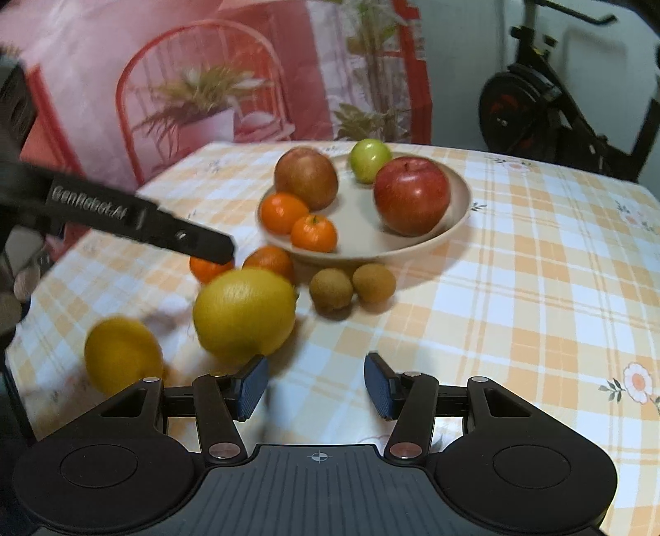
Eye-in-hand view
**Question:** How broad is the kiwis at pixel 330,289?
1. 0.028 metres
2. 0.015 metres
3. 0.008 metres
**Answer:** 1.

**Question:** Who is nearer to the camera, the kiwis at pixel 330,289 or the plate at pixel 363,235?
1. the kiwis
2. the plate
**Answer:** 1.

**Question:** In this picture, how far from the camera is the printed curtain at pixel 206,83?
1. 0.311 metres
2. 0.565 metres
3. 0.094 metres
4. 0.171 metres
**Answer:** 2.

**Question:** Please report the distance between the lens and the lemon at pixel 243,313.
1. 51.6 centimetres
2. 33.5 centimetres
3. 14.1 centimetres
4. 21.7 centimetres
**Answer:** 3.

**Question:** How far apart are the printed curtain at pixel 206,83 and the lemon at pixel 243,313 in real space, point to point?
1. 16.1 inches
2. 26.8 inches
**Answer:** 2.

